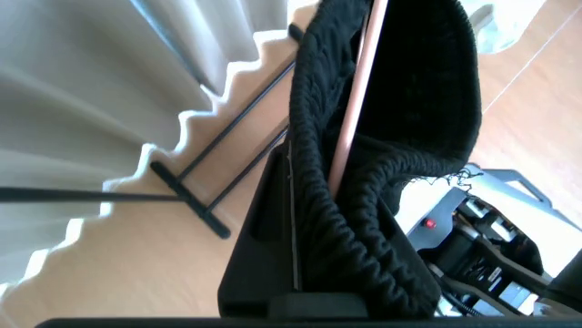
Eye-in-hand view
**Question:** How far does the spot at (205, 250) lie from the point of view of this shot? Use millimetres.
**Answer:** 1105 mm

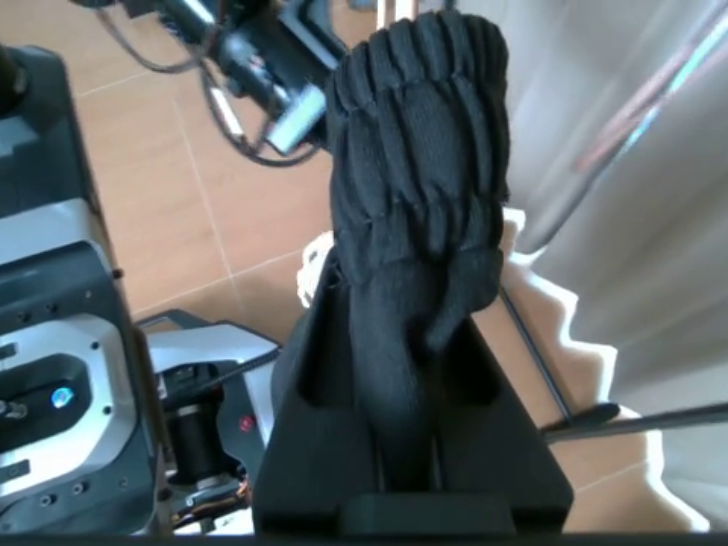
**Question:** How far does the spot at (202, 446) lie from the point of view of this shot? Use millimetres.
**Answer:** 1007 mm

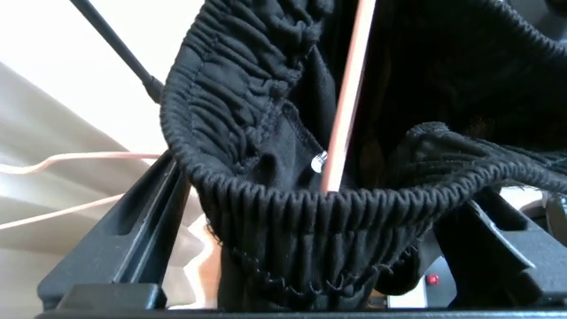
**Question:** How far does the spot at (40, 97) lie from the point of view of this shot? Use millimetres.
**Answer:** 523 mm

